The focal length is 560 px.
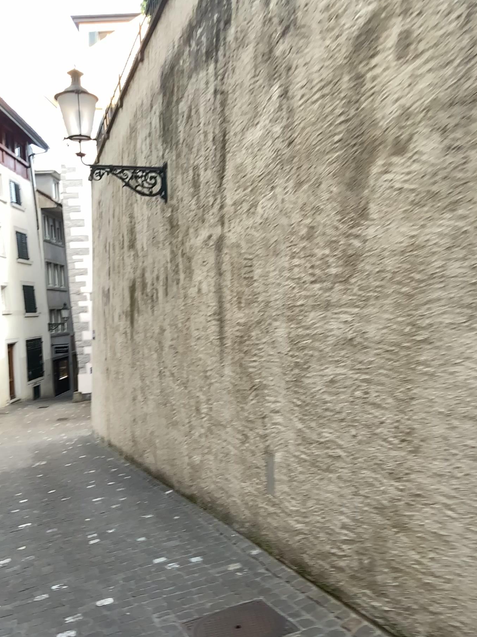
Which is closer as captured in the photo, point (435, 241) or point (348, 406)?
point (435, 241)

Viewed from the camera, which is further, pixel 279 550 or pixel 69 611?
pixel 279 550

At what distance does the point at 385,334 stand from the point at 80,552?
10.5 feet

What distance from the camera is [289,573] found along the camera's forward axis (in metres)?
3.59

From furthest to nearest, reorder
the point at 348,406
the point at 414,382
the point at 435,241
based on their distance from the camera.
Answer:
the point at 348,406
the point at 414,382
the point at 435,241

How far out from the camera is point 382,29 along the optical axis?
2.60 m

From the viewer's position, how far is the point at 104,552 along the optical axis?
4.37 metres

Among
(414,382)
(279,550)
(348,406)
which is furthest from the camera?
(279,550)

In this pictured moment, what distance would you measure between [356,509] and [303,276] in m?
1.33

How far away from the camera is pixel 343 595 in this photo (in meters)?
3.04

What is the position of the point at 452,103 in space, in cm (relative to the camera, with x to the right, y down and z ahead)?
(83, -83, 218)

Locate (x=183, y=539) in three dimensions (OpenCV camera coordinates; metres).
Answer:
(-0.43, 1.74, 4.46)

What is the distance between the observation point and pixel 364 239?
9.03 ft

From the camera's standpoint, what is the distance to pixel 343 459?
2.97 meters

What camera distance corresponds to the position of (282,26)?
145 inches

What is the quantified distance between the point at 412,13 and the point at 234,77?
7.70 feet

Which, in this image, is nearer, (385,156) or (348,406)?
(385,156)

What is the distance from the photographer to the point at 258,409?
407 centimetres

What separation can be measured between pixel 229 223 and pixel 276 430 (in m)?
1.75

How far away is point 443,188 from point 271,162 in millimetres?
1759

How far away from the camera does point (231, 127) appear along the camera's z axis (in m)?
4.54

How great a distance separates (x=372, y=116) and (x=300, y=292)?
1107mm

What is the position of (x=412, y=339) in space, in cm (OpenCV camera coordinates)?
(74, 9, 242)
